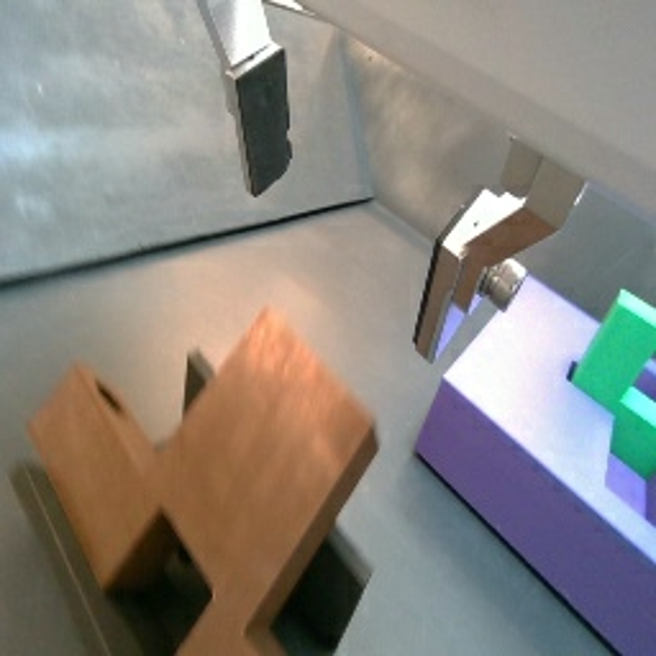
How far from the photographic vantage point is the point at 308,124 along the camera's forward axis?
51.1cm

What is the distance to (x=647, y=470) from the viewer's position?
0.28 m

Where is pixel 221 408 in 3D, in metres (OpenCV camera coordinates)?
(-0.039, 0.024, 0.159)

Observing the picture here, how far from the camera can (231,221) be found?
40.0 centimetres

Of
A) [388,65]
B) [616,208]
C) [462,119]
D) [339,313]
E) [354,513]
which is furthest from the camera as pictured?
[388,65]

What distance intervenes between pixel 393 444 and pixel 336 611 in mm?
125

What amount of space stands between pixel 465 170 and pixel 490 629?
423mm

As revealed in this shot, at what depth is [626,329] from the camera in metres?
0.27

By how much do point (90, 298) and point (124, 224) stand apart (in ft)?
0.20

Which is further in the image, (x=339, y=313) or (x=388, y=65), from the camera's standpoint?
(x=388, y=65)

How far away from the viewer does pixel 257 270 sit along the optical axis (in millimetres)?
376

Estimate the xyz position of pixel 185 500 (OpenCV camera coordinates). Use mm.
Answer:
(-50, 49, 149)

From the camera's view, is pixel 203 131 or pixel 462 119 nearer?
pixel 203 131

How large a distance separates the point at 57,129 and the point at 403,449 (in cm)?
31.4

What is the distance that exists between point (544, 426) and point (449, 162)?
0.35 m

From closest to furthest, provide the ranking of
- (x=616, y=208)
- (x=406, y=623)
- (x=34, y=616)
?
(x=34, y=616) < (x=406, y=623) < (x=616, y=208)

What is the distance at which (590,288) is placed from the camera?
45.4cm

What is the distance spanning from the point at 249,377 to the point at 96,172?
9.45 inches

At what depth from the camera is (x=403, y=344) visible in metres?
0.37

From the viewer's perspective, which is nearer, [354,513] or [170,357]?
[354,513]

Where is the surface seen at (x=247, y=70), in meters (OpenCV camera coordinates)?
(-0.025, -0.066, 0.137)

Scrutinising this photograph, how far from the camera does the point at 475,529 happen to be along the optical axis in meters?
0.25

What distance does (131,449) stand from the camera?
0.16 meters
